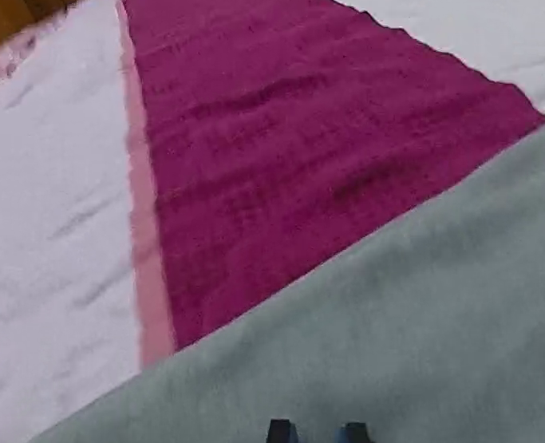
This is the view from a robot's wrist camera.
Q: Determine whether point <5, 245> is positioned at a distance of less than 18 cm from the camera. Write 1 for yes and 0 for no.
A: 0
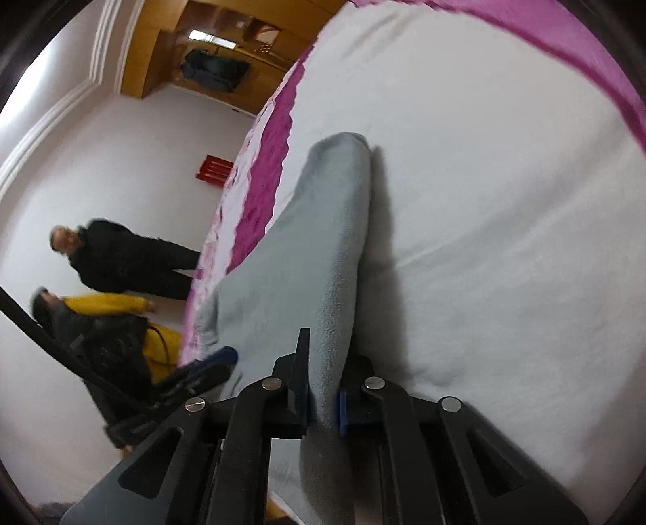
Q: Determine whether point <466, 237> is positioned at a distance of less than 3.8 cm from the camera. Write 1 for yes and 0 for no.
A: 0
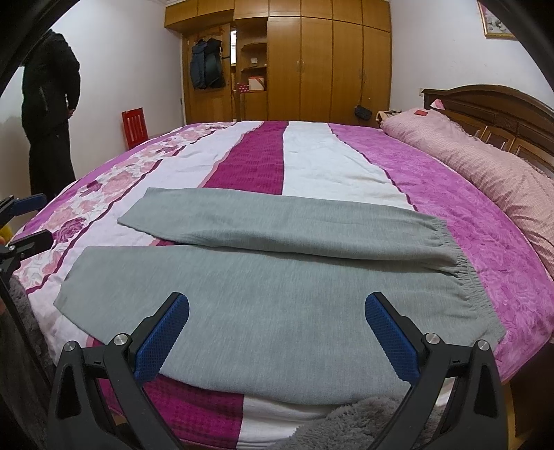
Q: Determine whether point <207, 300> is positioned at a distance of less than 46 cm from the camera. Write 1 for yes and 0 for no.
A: 1
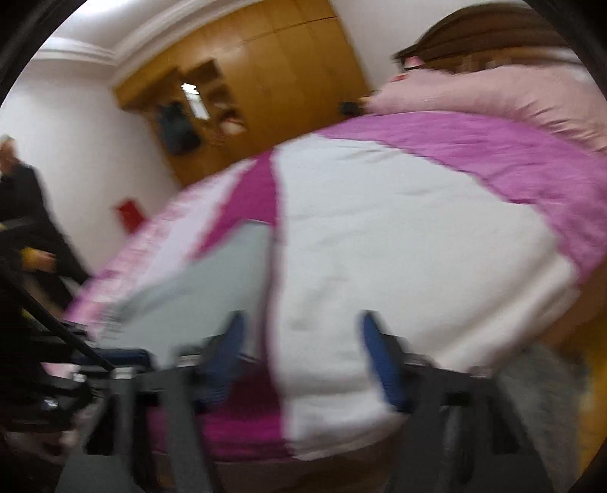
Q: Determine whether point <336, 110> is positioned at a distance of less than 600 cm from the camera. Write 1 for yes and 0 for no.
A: 1
